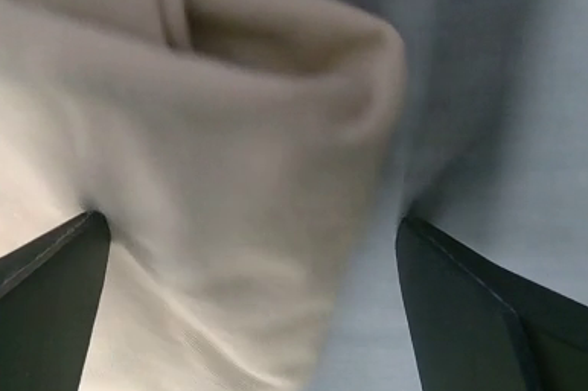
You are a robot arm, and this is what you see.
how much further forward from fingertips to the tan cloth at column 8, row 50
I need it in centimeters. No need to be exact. 2 centimeters
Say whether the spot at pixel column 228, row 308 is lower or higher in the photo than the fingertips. lower
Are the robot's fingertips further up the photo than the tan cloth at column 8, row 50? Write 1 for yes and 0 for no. 0
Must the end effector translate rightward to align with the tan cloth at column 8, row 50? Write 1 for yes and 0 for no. 0
